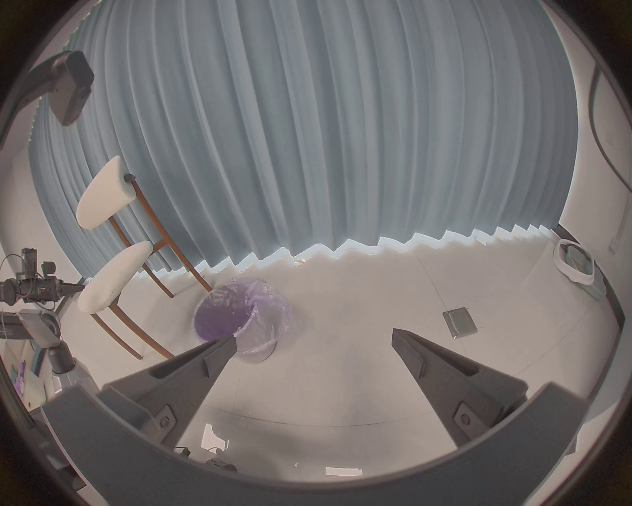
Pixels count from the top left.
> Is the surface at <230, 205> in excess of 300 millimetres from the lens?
yep
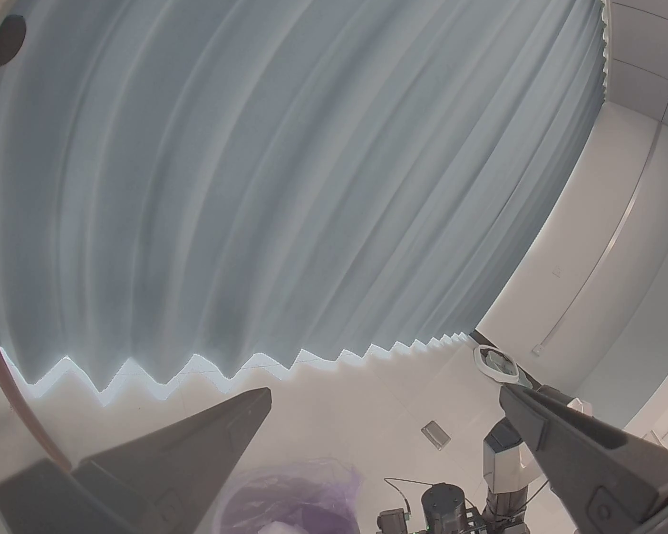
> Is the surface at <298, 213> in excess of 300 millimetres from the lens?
yep
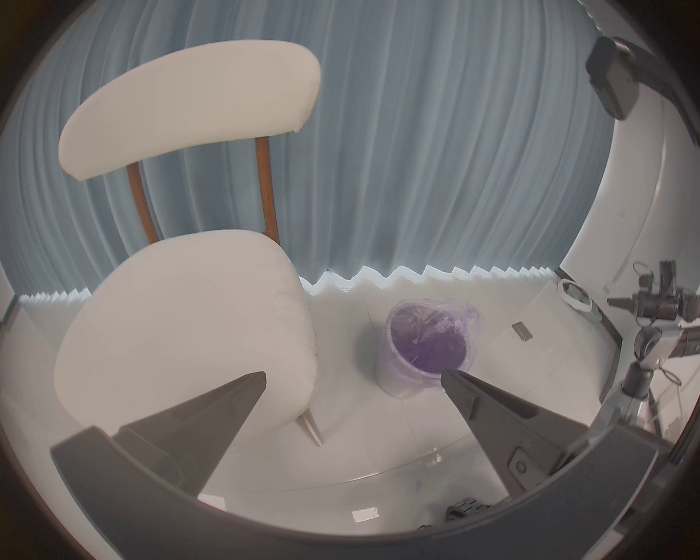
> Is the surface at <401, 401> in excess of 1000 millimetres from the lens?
nope
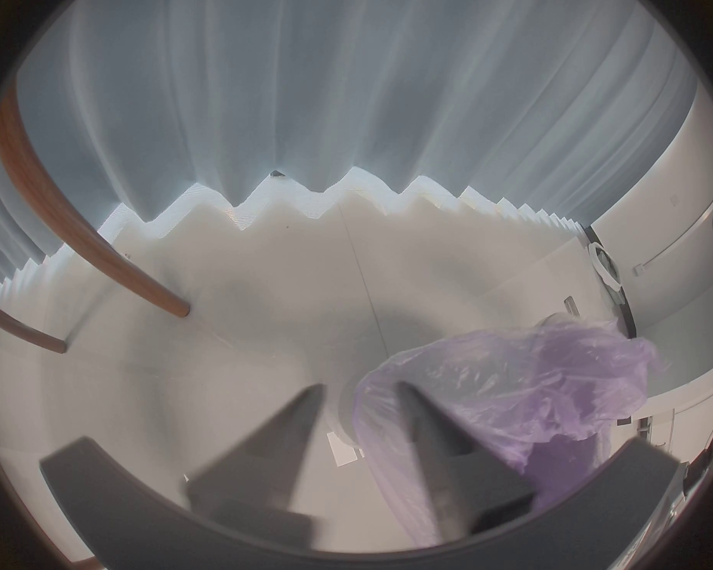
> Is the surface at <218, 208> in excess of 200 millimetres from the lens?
yep
